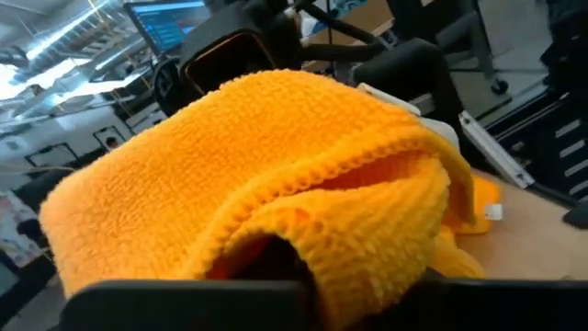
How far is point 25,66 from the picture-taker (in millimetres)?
3912

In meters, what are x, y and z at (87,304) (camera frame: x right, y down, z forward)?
(-0.025, 0.016, 0.035)

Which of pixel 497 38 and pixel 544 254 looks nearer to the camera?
pixel 544 254

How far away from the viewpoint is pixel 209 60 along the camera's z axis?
172mm

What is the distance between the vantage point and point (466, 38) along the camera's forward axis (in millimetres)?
2619

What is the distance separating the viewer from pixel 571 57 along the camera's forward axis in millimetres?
513

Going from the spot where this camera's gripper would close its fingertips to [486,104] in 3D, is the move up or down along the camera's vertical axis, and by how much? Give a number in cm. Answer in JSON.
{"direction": "up", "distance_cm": 56.3}

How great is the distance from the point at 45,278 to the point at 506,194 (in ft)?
20.297

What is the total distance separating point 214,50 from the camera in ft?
0.557

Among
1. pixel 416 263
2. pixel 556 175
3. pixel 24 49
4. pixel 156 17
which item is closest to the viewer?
pixel 416 263

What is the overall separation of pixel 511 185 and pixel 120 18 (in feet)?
16.181

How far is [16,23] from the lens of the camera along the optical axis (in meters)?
3.650

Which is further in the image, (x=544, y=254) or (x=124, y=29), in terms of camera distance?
(x=124, y=29)

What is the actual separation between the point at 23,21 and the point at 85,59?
705mm

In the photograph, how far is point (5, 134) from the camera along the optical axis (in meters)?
3.953

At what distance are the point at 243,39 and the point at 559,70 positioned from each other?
644 millimetres

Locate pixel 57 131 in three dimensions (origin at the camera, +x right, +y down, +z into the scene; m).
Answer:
(-3.473, -0.533, 4.275)

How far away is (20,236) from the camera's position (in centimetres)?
426.2

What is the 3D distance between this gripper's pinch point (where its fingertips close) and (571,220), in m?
0.408

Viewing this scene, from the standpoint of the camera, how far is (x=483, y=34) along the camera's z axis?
2.582 m

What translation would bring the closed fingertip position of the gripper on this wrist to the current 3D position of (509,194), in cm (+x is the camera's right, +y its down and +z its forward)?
(31.2, 2.0, 33.5)

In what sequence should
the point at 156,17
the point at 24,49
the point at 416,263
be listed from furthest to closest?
the point at 24,49 > the point at 156,17 > the point at 416,263

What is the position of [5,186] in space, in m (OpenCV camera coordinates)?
(-3.974, 0.239, 4.019)

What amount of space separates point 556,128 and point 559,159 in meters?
0.060

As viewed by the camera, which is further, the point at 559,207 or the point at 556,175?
the point at 556,175

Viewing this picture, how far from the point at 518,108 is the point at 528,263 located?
0.379 metres

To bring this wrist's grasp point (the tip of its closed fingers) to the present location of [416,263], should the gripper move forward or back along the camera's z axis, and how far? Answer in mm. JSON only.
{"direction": "back", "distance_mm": 51}
